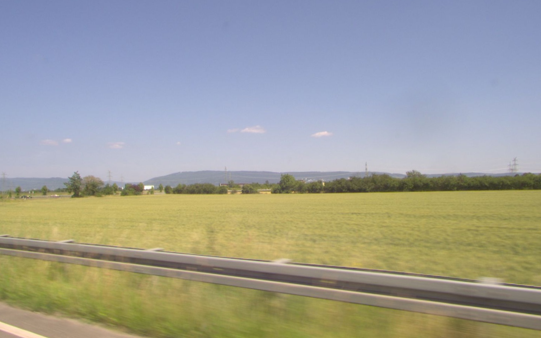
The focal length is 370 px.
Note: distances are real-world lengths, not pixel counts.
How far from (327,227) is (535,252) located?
1098cm

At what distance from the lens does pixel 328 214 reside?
33688mm

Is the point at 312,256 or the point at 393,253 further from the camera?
the point at 393,253

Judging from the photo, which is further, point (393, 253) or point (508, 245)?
point (508, 245)

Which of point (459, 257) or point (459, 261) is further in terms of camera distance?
point (459, 257)

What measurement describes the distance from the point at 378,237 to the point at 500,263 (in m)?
7.53

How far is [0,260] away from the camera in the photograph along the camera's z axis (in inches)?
218

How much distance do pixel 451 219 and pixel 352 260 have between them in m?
19.8

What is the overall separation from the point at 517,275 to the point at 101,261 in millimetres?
9527

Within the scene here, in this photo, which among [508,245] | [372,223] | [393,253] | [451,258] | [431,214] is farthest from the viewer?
[431,214]

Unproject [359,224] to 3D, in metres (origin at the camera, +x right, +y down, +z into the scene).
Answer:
(5.75, 3.47, 23.81)

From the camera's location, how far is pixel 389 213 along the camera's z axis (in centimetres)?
3221

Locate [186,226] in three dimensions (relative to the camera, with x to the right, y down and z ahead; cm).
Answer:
(-580, 377, 2508)

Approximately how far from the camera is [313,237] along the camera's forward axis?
60.9 ft

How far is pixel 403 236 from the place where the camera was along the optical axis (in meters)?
18.1

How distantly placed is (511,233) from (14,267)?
65.3 feet

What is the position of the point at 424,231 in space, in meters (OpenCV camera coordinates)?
(8.09, 3.17, 19.58)

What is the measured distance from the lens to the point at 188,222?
2730cm

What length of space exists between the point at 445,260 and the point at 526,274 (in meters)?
2.28

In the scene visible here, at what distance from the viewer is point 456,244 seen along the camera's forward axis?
1587 cm

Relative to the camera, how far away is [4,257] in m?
6.33

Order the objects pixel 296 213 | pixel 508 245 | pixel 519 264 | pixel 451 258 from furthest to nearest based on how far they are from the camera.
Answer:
pixel 296 213 → pixel 508 245 → pixel 451 258 → pixel 519 264

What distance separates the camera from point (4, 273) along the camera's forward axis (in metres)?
5.53
